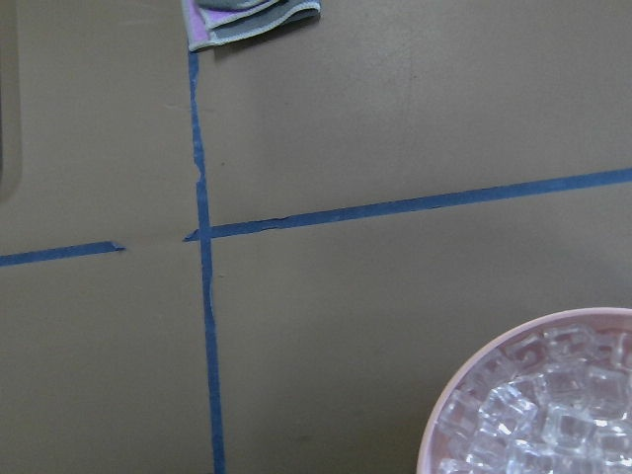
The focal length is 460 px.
Operator: Compared to the surface at (565, 344), how much farther from the lens is the surface at (245, 313) in inches? Use a full sentence.
Robot: Along the optical axis, the surface at (245, 313) lies beyond the surface at (565, 344) by 3.5 in.
Operator: Compared to the surface at (548, 250), how much farther from the lens is the surface at (13, 381) in inches? Use a full sentence.
Robot: Along the optical axis, the surface at (13, 381) lies beyond the surface at (548, 250) by 2.4 in.
Operator: What distance is the surface at (526, 169) from the camera at in inches? Use a full sentence.
Robot: The estimated depth of the surface at (526, 169) from the camera is 13.9 in.
Operator: Give the depth of the surface at (509, 83) relative to the camera. Give it in inches. Use a full sentence.
Robot: Looking through the camera, the surface at (509, 83) is about 14.3 in away.
Operator: What's the distance to the surface at (213, 21) from the camera position in inches? Use a full sentence.
Robot: The estimated depth of the surface at (213, 21) from the camera is 15.6 in.
Operator: How distant is the surface at (548, 250) from the surface at (13, 381) in inches? Use a full sentence.
Robot: The distance of the surface at (13, 381) from the surface at (548, 250) is about 18.3 in.
Operator: Using depth, how far is the surface at (565, 344) from the surface at (509, 83) in inches? Use a full sentence.
Robot: The Euclidean distance from the surface at (565, 344) to the surface at (509, 83) measures 8.0 in.
